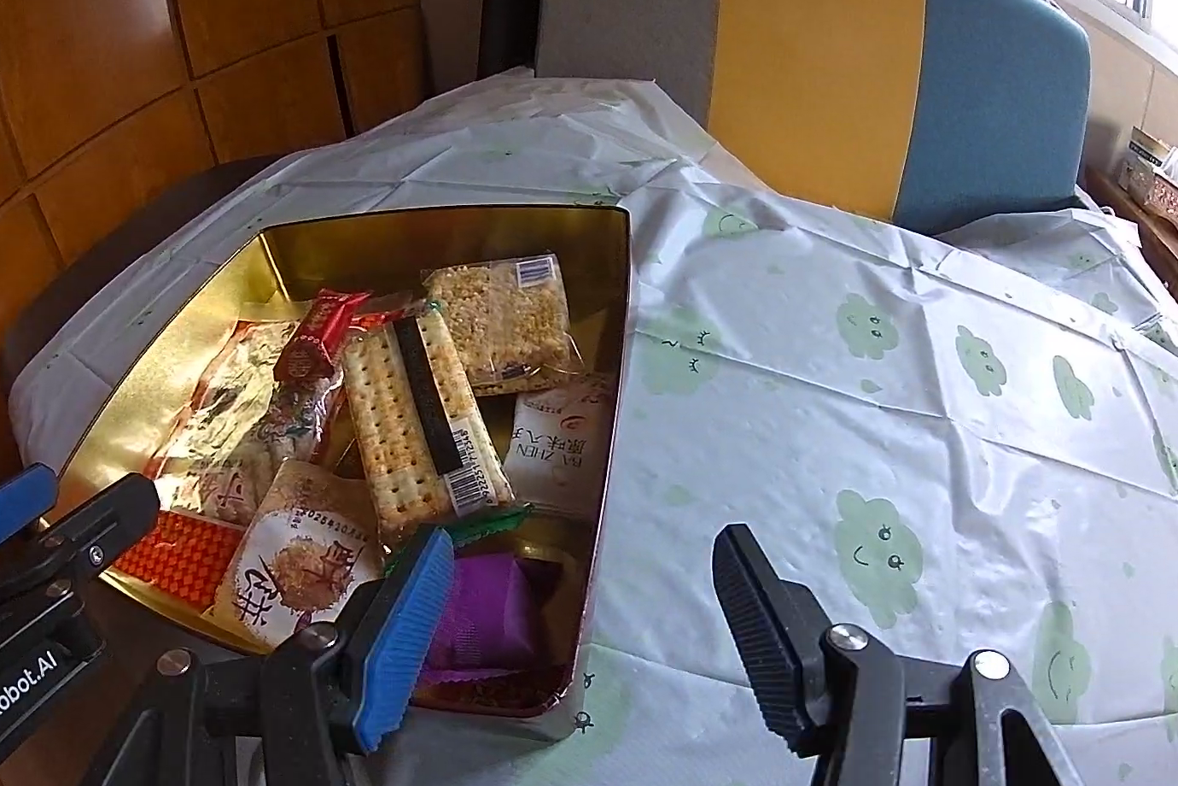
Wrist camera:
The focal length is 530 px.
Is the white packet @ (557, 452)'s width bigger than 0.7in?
Yes.
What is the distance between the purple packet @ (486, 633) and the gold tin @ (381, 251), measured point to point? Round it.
11in.
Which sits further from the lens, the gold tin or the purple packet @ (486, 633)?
The gold tin.
